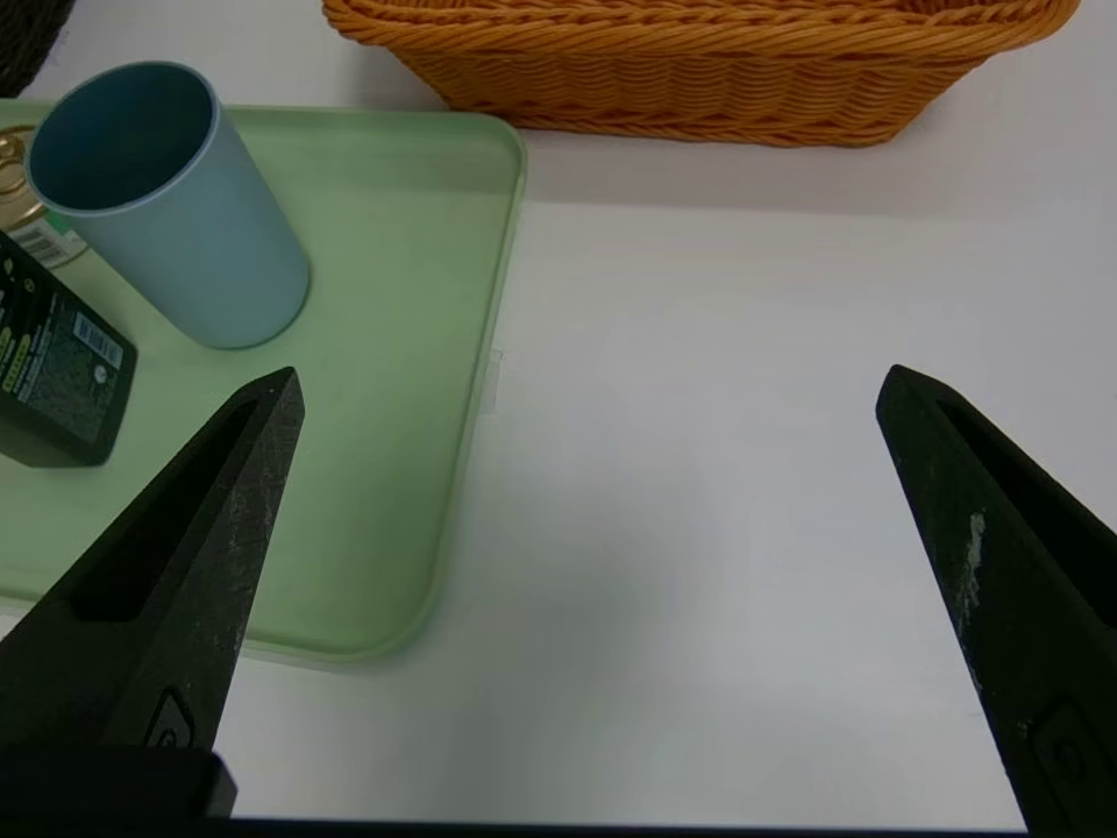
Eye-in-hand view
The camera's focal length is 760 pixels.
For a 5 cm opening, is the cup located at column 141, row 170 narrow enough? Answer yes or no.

No.

